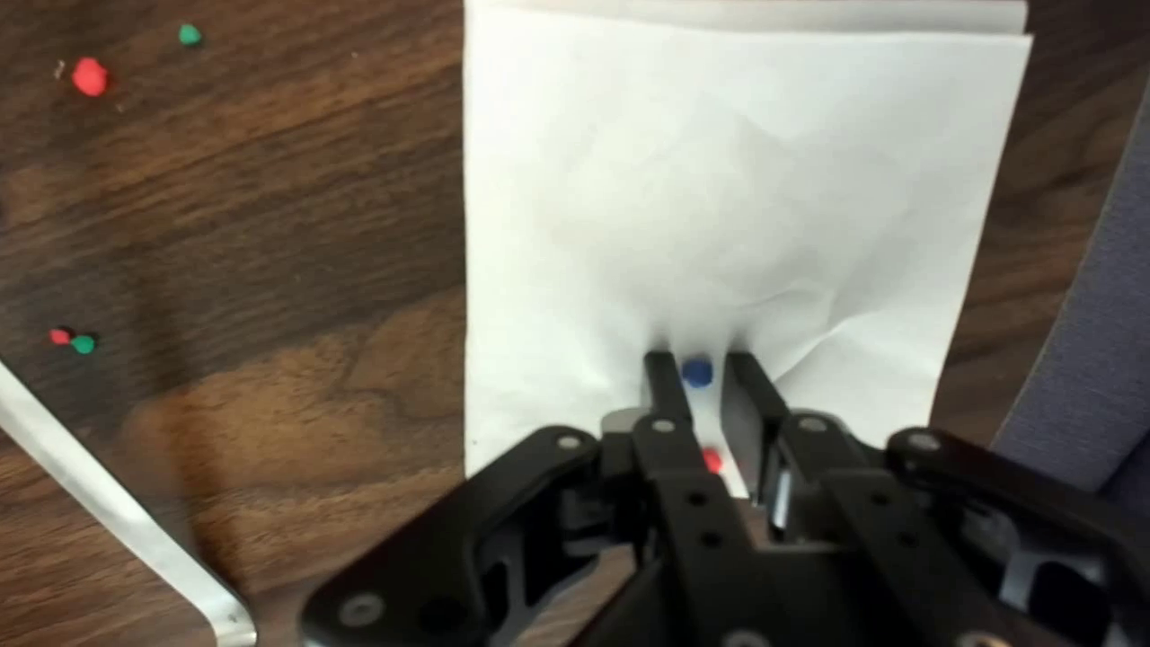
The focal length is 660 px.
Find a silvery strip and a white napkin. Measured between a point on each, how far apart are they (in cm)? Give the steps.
Silvery strip: pixel (109, 505), depth ≈ 16.3 cm
White napkin: pixel (718, 208), depth ≈ 15.5 cm
Difference across the image ≈ 16.6 cm
Depth difference = 16.3 - 15.5 = 0.8 cm
Straight-line distance = sqrt(difference across the image^2 + depth difference^2) = sqrt(16.6^2 + 0.8^2) = 16.6 cm
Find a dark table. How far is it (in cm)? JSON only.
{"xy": [269, 270], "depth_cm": 16.2}
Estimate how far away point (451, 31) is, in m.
0.143
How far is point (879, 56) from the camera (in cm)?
14.3
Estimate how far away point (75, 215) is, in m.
0.156
